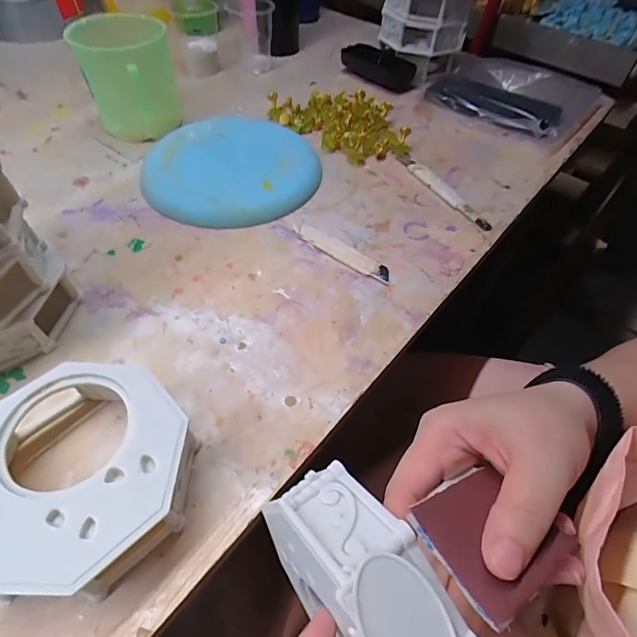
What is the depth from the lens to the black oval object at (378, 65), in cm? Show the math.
Edges: (341, 49), (413, 80)
Physical size across the view ≈ 11.4 cm
Size in the image = √((413 - 341)² + (80 - 49)²) = 78 px
Focal length ≈ 410 px
Distance = focal length · physical size / size in the image = 410 · 11.4 / 78 = 59.9 cm
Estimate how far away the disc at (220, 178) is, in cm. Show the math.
Edges: (139, 171), (322, 171)
Physical size across the view ≈ 18.7 cm
Size in the image = 322 - 139 = 183 px
Distance = focal length · physical size / size in the image = 410 · 18.7 / 183 = 41.9 cm
